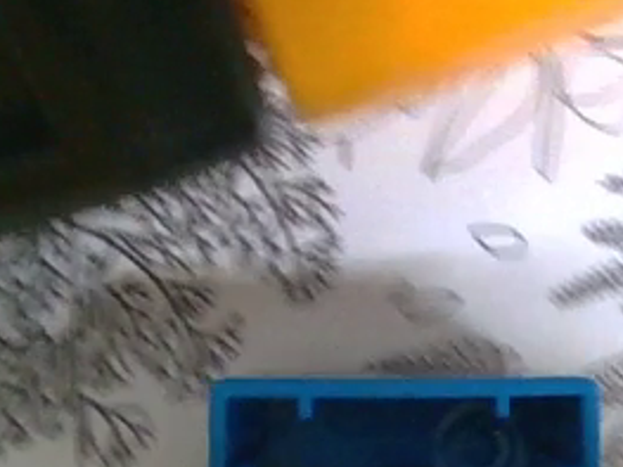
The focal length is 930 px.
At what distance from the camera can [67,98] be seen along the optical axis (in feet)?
0.217

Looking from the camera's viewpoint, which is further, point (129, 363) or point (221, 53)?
point (129, 363)

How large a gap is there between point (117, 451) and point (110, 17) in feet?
0.176

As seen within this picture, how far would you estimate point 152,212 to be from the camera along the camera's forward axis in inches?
4.03

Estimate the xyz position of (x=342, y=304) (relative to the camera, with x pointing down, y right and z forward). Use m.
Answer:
(0.008, 0.003, 0.100)

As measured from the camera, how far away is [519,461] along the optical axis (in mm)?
86

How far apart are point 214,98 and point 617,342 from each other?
0.179 feet

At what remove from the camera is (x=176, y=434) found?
0.100 m

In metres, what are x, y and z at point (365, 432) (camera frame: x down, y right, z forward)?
(0.019, 0.005, 0.089)

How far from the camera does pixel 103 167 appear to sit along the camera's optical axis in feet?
0.230

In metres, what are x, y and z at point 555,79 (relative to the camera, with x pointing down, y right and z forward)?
(-0.017, 0.027, 0.101)

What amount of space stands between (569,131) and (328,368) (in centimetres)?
3.7

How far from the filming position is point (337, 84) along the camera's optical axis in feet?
0.227

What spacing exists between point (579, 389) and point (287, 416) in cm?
2.8

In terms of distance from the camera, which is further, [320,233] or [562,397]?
[320,233]

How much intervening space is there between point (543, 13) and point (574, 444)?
0.037 meters

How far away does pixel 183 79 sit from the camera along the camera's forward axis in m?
0.066

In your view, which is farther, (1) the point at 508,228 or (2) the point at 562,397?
(1) the point at 508,228

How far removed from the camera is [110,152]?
70mm

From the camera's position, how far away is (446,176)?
0.330ft
